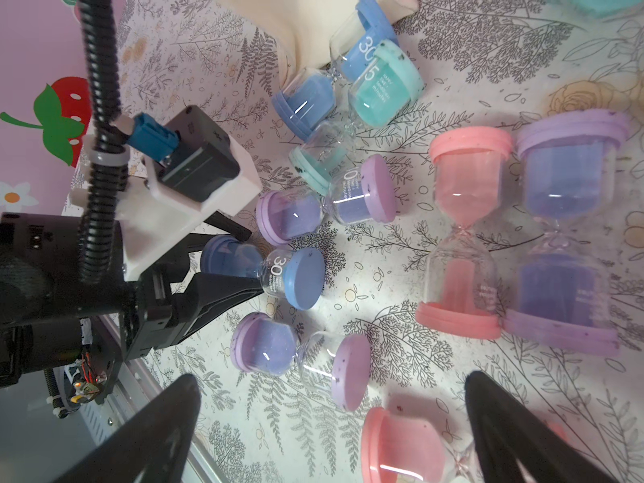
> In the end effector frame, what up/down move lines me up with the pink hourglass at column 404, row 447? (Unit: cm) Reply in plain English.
Go 7.9 cm down.
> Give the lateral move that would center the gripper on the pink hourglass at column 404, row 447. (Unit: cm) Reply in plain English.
Estimate: 4.1 cm right.
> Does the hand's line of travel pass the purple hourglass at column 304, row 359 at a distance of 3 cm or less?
no
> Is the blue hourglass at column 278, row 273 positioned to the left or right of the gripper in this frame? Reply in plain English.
Should be left.
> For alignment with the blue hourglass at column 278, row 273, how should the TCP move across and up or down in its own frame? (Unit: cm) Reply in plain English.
The alignment correction needed for the blue hourglass at column 278, row 273 in the gripper frame is 4.0 cm left and 2.7 cm down.
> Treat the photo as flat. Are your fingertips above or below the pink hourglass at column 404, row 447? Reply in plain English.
In the photo, the fingertips are above the pink hourglass at column 404, row 447.
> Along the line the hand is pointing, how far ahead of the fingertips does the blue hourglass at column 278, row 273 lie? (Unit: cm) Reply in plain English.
10.9 cm in the pointing direction.
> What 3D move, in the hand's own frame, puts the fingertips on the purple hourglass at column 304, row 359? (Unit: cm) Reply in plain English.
You'd move 1.8 cm left, 6.2 cm down and 6.6 cm forward.
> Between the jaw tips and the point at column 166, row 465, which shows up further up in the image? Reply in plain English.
The jaw tips are further up in the image.
